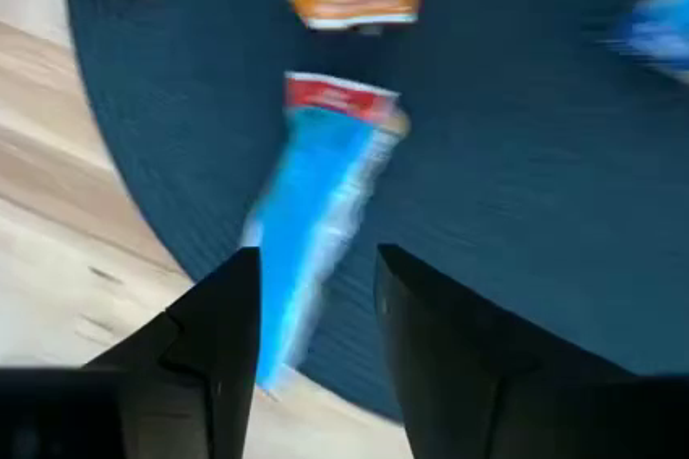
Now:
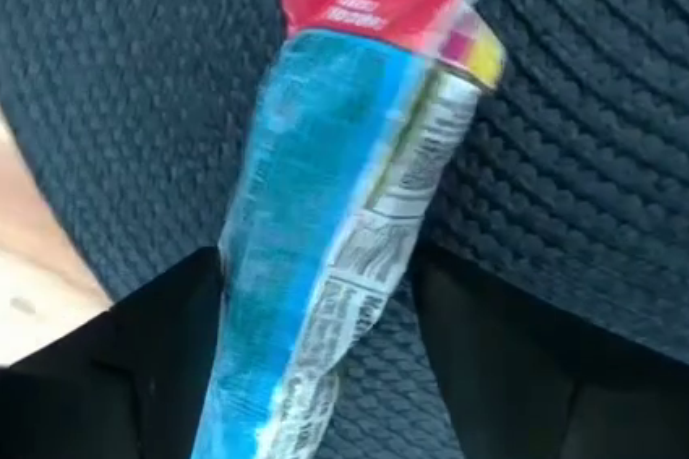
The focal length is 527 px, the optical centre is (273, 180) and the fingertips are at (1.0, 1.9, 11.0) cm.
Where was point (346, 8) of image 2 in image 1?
[327, 96]
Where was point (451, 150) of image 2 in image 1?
[384, 165]
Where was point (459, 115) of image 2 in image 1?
[387, 149]
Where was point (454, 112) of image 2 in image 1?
[385, 148]
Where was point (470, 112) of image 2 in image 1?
[392, 148]
